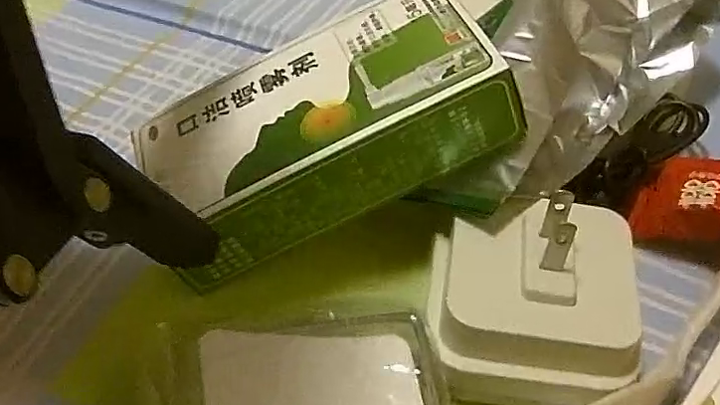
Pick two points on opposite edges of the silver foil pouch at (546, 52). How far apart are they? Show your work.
Real size ≈ 6.4 cm
Edges: (502, 2), (619, 134)
Size in the image = sqrt((619 - 502)^2 + (134 - 2)^2) = 176 px
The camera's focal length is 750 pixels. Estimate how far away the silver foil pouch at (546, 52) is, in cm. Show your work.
Distance from the camera = focal length * real size / size in the image = 750 * 6.4 / 176 = 27.3 cm
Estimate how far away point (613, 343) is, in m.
0.191
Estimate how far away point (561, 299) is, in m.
0.197
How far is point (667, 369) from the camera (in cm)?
19.6
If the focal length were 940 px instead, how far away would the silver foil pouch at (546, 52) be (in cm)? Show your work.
Distance from the camera = focal length * real size / size in the image = 940 * 6.4 / 176 = 34.2 cm
